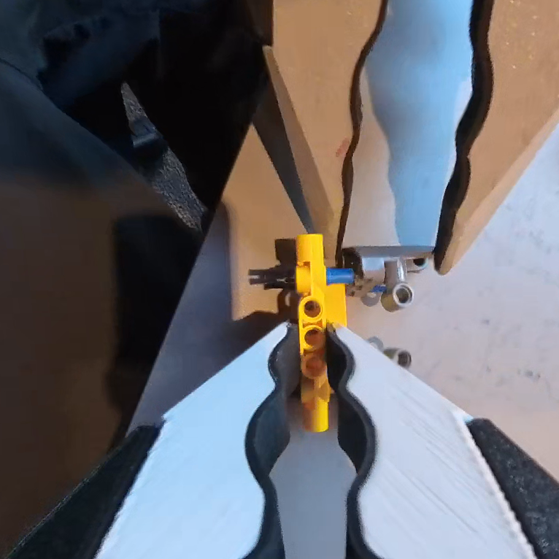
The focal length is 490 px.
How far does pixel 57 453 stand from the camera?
258mm

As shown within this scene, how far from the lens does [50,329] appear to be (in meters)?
0.260

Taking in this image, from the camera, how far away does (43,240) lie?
0.266 m

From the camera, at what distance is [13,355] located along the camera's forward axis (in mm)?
252

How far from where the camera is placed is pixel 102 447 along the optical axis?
266mm

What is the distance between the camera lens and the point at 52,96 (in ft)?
1.178

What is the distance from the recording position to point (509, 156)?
0.431 ft

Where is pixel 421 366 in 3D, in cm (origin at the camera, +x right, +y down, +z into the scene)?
(5.3, 3.4, 17.8)

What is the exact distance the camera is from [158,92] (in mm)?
458

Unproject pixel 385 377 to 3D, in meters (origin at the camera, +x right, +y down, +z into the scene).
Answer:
(0.024, 0.023, 0.106)

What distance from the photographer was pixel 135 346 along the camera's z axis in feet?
0.911
